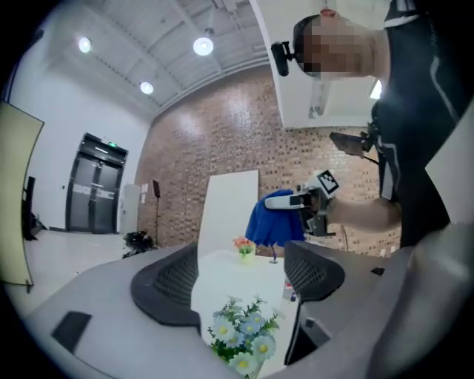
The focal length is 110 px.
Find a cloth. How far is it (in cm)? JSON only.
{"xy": [270, 226], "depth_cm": 25.4}
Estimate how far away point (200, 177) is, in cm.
221.2
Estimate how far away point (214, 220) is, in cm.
171.2
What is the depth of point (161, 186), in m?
2.686
